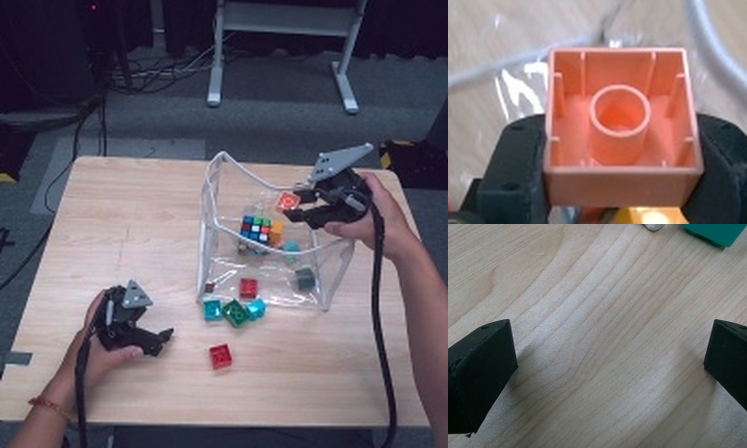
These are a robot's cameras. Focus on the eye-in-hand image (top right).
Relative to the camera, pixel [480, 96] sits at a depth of 0.32 metres.
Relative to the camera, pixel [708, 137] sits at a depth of 0.09 metres.
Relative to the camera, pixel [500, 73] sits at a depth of 0.33 metres.
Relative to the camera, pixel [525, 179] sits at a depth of 0.07 metres.
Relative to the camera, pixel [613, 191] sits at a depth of 0.09 metres.
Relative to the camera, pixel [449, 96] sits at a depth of 0.31 metres.
